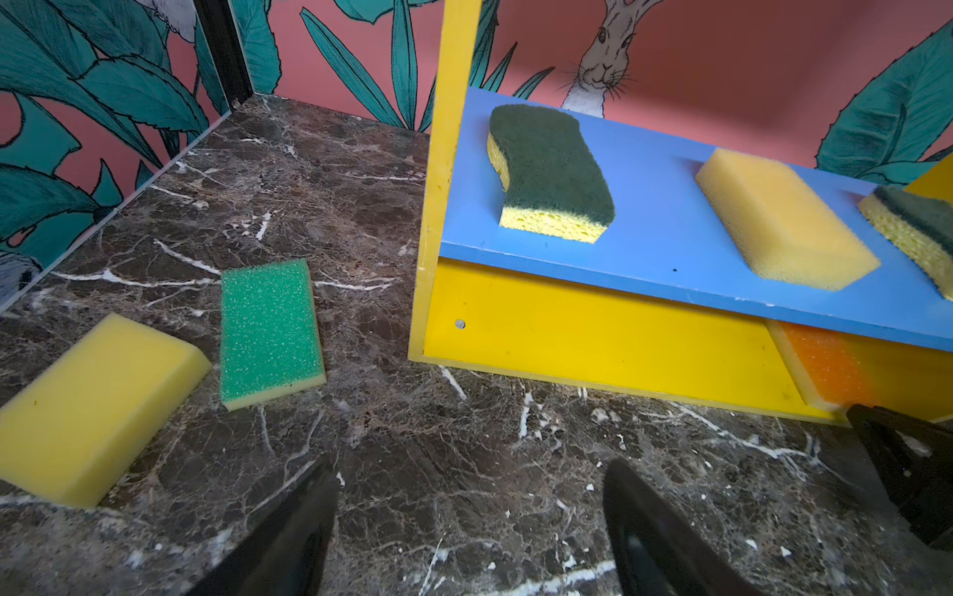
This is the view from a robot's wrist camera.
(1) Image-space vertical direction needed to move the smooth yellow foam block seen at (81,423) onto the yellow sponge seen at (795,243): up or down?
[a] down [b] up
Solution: [b] up
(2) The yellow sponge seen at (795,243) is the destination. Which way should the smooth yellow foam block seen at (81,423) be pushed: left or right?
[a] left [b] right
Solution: [b] right
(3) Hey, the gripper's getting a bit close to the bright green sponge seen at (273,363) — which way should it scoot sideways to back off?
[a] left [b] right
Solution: [b] right
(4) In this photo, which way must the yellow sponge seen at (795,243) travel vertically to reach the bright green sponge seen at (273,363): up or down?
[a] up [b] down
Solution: [b] down
